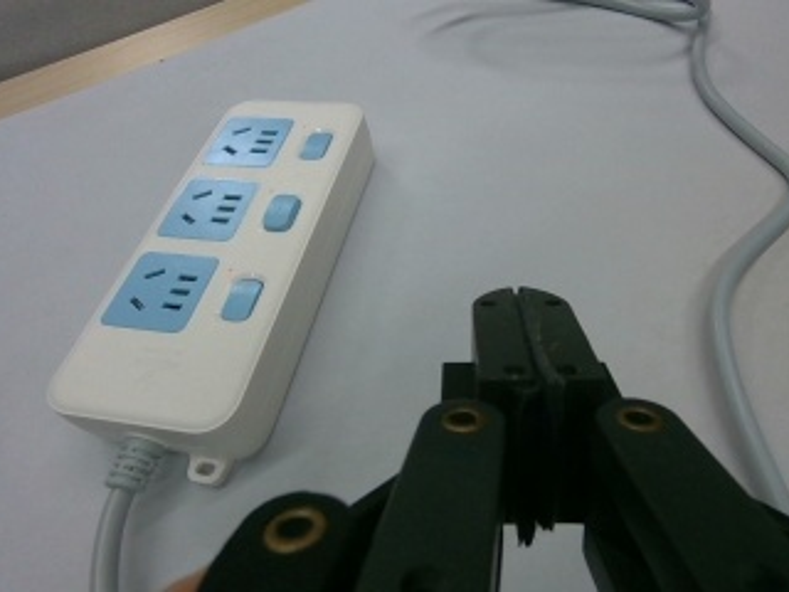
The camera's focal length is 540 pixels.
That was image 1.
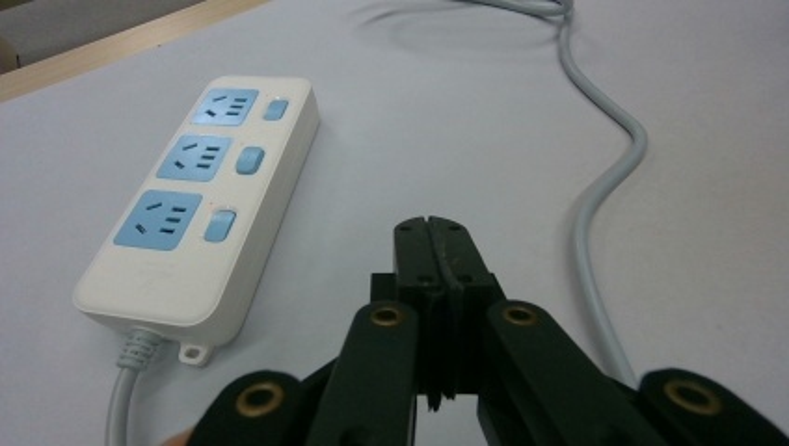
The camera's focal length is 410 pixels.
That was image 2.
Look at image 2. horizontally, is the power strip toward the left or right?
left

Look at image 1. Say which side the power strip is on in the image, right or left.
left

